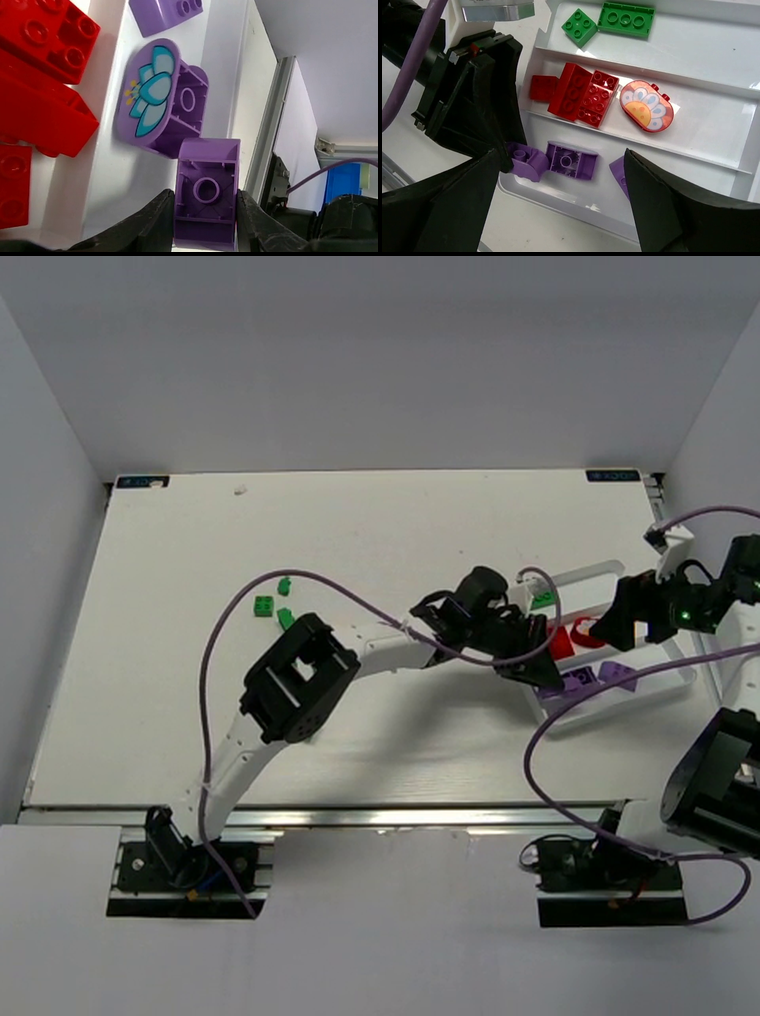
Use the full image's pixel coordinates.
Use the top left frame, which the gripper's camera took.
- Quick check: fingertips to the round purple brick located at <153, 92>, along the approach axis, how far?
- Close to 39 millimeters.
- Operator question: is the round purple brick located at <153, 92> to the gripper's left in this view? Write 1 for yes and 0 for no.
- 1
